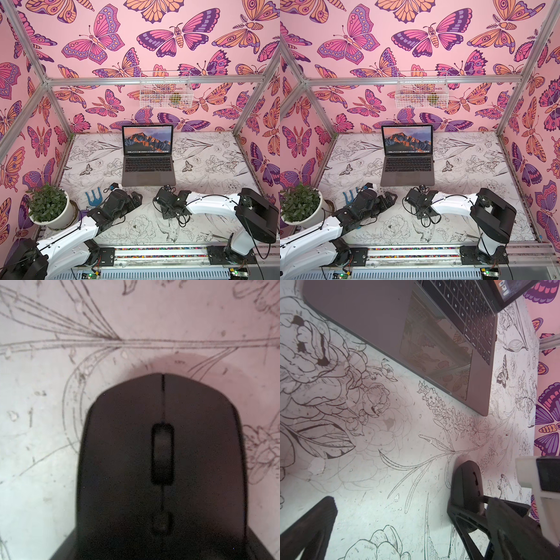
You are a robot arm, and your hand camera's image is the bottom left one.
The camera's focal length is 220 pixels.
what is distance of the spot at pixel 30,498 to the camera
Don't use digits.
Ten centimetres
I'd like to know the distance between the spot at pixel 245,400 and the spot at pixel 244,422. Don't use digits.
One centimetre
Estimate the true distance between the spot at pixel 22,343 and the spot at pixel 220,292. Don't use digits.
Eight centimetres
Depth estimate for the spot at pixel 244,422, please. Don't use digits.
Nine centimetres
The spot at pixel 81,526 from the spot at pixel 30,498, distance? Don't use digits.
Four centimetres
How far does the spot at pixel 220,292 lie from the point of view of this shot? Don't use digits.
Eight centimetres
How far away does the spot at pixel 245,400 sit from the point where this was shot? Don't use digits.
Nine centimetres
